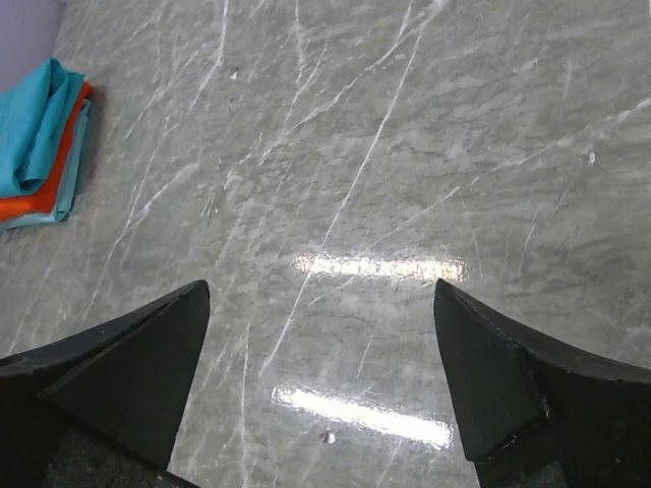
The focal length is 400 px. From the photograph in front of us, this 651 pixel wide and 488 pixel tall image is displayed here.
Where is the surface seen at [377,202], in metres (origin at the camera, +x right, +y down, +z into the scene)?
(0.035, -0.032, 0.321)

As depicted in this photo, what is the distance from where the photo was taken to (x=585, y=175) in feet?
0.82

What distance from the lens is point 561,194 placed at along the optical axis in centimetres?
25.4

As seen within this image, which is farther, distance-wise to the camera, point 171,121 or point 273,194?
point 171,121

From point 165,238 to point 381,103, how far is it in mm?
279

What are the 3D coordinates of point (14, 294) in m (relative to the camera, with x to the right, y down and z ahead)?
(-0.488, 0.080, 0.605)

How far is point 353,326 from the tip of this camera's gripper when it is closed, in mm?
167

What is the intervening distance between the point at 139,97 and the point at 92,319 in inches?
11.85

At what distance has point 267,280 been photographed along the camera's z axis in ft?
1.18

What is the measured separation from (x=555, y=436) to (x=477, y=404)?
3.7 centimetres

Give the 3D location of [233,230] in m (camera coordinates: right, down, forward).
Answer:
(-0.099, -0.012, 0.396)

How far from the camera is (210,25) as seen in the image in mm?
494

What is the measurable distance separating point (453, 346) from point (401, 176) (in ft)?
0.69

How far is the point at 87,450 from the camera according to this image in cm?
7.7

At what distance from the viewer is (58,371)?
0.07m

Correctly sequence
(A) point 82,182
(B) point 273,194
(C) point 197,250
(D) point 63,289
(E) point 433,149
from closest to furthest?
(E) point 433,149 < (B) point 273,194 < (C) point 197,250 < (D) point 63,289 < (A) point 82,182

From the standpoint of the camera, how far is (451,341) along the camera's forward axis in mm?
126

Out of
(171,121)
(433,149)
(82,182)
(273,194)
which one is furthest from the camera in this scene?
(82,182)

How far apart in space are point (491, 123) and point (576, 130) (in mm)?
55

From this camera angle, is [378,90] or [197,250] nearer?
[378,90]

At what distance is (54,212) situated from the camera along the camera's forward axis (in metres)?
0.56

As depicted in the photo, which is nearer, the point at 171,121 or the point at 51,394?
the point at 51,394

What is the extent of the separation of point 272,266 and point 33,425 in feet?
0.98

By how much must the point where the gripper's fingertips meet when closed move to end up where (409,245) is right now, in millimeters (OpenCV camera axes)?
(62, -16, 150)

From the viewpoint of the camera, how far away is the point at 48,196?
546 mm

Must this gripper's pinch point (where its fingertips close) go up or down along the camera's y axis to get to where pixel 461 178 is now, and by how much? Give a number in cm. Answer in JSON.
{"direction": "up", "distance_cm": 6.5}

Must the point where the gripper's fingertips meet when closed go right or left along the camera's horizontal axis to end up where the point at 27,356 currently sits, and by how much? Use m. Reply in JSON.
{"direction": "left", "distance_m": 0.057}
